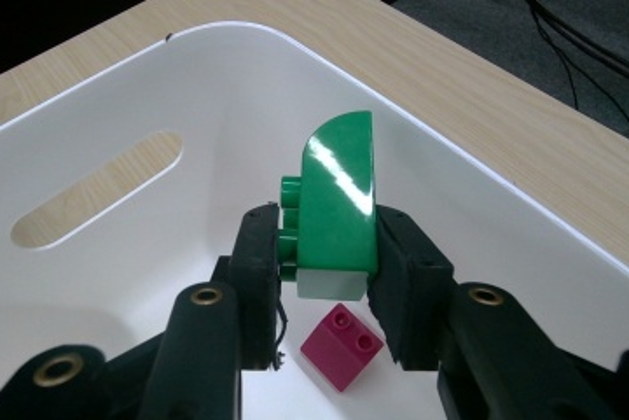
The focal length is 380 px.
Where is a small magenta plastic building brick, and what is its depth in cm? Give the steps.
Location: (339, 347)
Opposite edges: (318, 325), (361, 368)
Size in pixels = √((361 - 318)² + (368 - 325)²) = 61 px
Real size ≈ 3.0 cm
Depth = focal length × real size / size in pixels = 380 × 3.0 / 61 = 18.7 cm
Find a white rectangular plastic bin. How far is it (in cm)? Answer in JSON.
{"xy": [229, 86], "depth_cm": 17.2}
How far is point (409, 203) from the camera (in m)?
0.146
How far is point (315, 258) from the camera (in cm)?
9.0
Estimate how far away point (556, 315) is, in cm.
11.9
